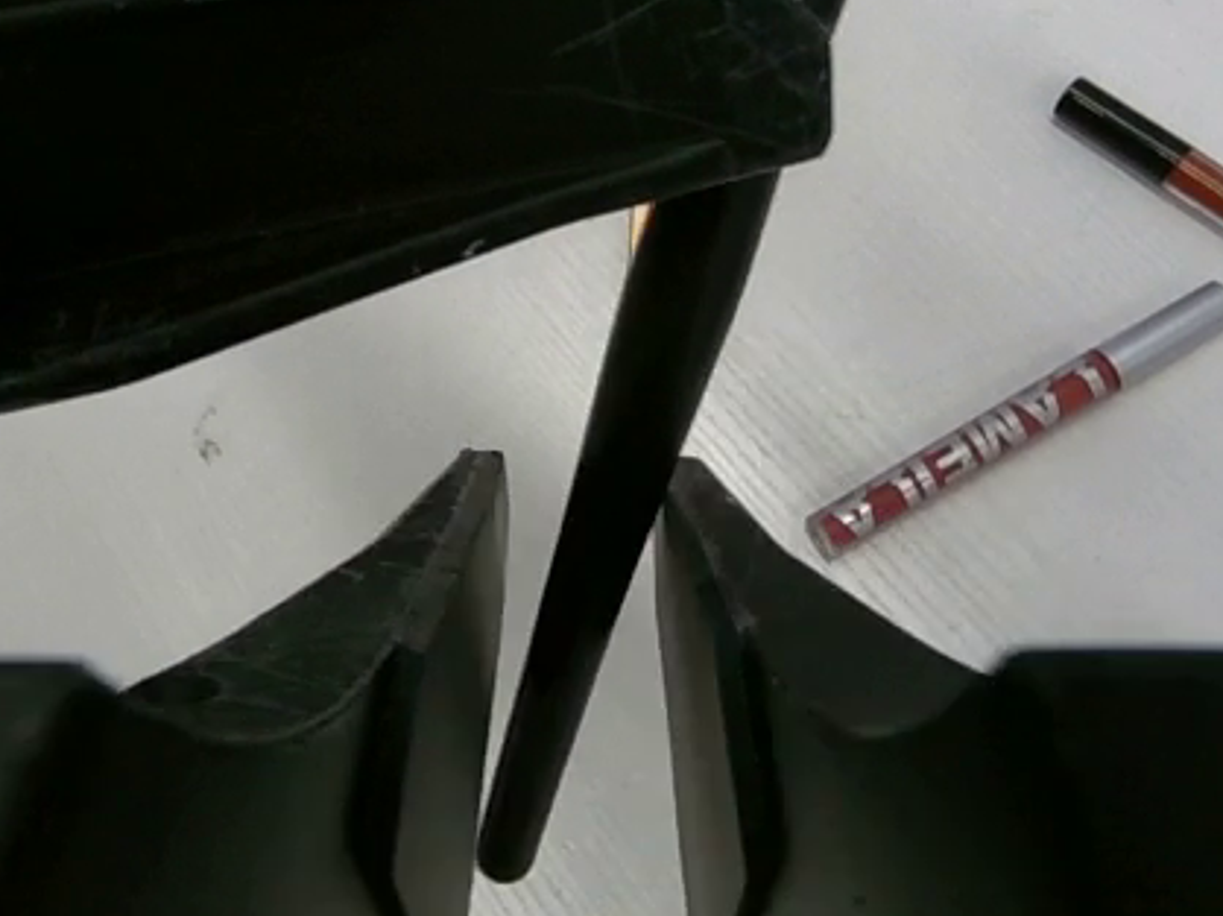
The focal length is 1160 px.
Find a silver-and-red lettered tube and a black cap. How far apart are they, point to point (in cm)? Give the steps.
Silver-and-red lettered tube: at (1201, 314), depth ≈ 31.6 cm
Black cap: at (1089, 109), depth ≈ 33.6 cm
Gap in the image plane ≈ 6.4 cm
Depth gap = 33.6 - 31.6 = 2.0 cm
Distance = √(gap in the image plane² + depth gap²) = √(6.4² + 2.0²) = 6.7 cm
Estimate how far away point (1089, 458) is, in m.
0.31
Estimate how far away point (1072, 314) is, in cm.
32.7
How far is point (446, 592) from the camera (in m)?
0.10
